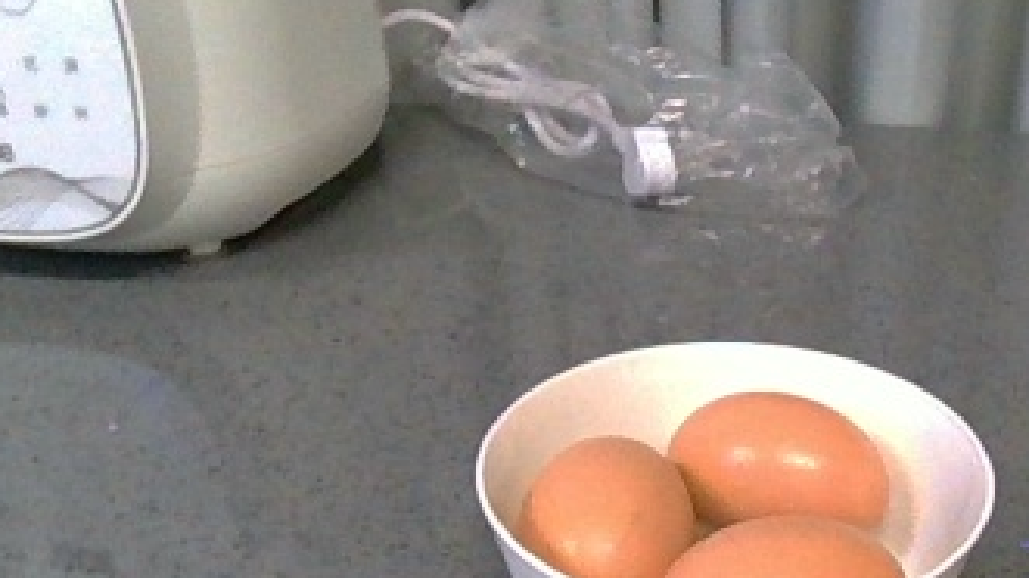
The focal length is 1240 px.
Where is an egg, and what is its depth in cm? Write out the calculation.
Location: (763, 567)
Edge pixels: (664, 575), (890, 554)
Apparent size = sqrt((890 - 664)**2 + (575 - 554)**2) = 227 px
True size ~ 4.9 cm
Depth = focal length * true size / apparent size = 1240 * 4.9 / 227 = 26.8 cm
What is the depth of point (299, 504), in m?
0.353
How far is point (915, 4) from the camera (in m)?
0.665
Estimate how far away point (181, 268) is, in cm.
50.1
